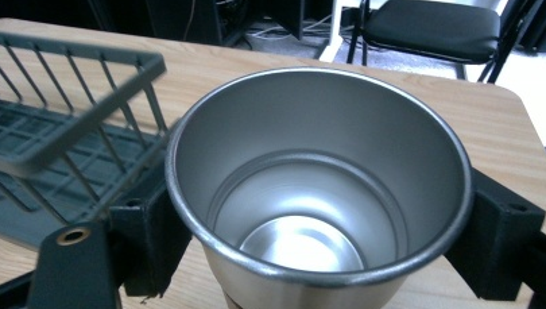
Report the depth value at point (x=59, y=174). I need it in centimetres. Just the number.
20.3

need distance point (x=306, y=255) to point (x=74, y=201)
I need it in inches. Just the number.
6.3

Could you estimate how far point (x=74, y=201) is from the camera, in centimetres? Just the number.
19.0

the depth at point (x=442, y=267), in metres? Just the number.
0.176

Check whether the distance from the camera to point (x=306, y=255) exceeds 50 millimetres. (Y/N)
Y

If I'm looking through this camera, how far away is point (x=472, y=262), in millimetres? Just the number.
71

